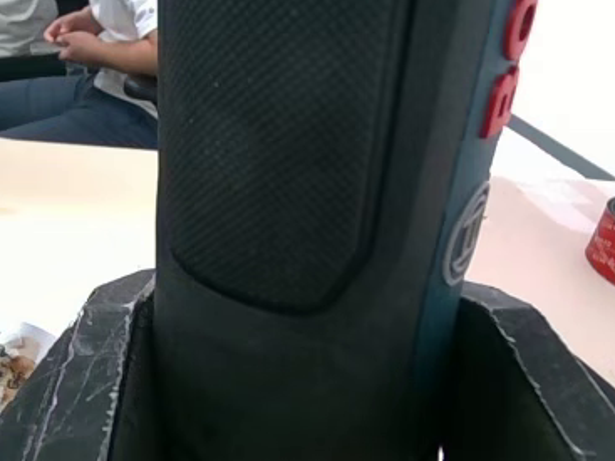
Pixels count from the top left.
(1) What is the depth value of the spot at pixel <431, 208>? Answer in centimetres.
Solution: 6.1 centimetres
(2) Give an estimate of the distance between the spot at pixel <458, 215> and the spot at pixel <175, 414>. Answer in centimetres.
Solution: 3.9 centimetres
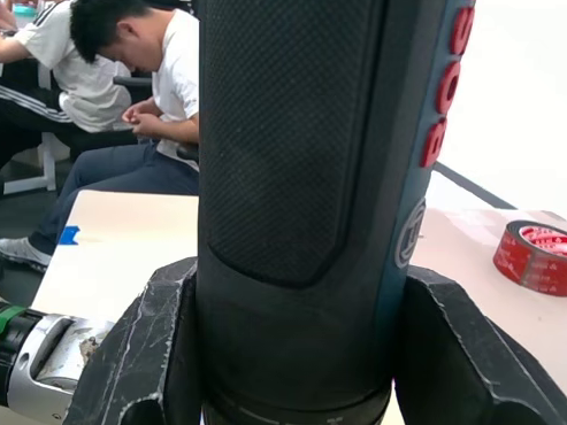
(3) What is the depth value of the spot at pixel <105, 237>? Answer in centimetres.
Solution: 50.9 centimetres
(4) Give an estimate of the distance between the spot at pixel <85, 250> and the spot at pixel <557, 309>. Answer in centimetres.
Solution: 52.5 centimetres
